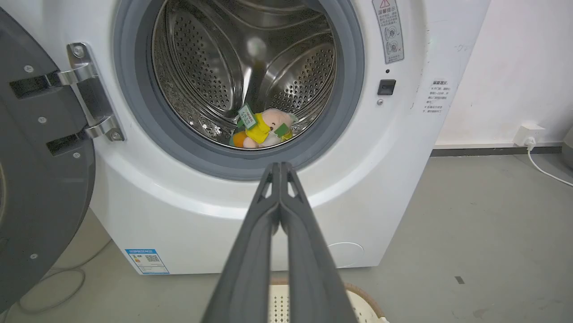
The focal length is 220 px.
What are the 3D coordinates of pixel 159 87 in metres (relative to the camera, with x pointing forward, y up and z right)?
(0.379, 0.120, -0.219)

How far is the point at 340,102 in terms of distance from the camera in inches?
12.63

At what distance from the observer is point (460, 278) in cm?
54.7

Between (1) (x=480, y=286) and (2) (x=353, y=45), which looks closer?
(2) (x=353, y=45)

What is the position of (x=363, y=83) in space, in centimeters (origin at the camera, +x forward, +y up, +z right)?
(30.9, 10.3, 11.2)

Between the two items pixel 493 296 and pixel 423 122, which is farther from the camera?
pixel 493 296

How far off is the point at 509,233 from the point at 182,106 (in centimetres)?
100.2

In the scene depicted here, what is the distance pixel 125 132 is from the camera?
33.4 centimetres

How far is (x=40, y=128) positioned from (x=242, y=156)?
283 millimetres

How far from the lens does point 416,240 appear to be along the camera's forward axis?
0.645 metres

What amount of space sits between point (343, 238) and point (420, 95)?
1.053ft

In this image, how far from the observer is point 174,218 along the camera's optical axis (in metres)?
0.415

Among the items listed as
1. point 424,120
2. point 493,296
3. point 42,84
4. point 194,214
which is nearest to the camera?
point 42,84

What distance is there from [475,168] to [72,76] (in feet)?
4.214

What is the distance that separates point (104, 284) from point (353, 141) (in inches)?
27.51

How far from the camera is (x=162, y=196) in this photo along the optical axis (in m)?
0.388

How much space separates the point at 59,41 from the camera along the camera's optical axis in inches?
10.08

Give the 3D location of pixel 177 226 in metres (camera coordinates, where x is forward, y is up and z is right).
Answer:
(0.429, -0.139, -0.211)

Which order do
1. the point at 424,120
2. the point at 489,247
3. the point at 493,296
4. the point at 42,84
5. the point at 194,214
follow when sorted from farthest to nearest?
1. the point at 489,247
2. the point at 493,296
3. the point at 194,214
4. the point at 424,120
5. the point at 42,84

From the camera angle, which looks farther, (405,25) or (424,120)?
(424,120)

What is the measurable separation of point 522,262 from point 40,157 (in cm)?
105.8

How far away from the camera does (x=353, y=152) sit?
1.213ft

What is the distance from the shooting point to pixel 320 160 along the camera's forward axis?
380mm
